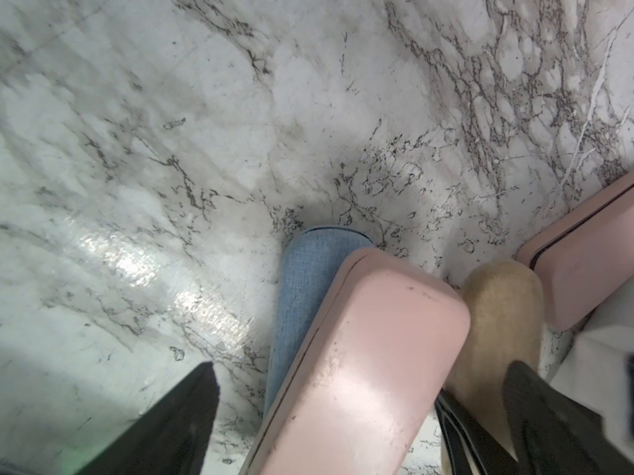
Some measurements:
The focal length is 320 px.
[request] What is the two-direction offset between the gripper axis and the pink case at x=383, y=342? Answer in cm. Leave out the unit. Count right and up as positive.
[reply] 1.3, -2.5
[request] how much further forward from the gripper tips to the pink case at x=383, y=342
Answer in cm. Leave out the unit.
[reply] 3.3
